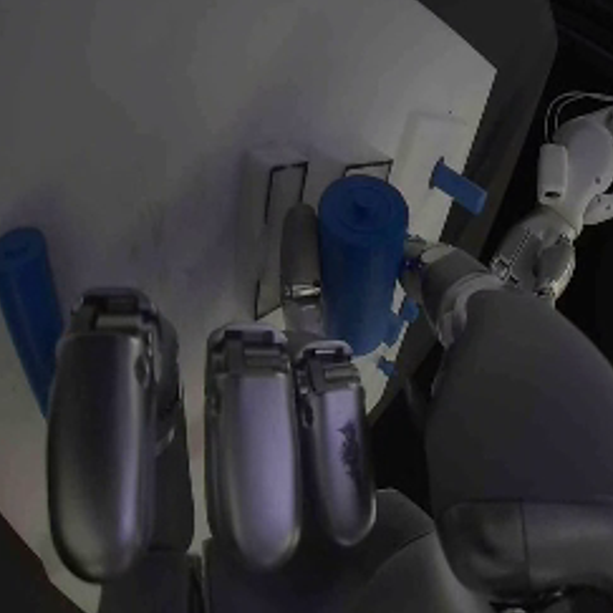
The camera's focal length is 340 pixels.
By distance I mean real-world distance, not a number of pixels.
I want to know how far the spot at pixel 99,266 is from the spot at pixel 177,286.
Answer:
0.031 meters.
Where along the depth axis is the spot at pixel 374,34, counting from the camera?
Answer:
0.131 meters.
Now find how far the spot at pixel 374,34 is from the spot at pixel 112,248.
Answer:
0.125 meters.
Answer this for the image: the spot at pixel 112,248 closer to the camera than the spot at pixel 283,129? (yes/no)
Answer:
Yes.
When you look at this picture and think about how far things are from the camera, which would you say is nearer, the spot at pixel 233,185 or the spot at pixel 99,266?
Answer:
The spot at pixel 99,266.
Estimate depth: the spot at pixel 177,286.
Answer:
0.120 meters.
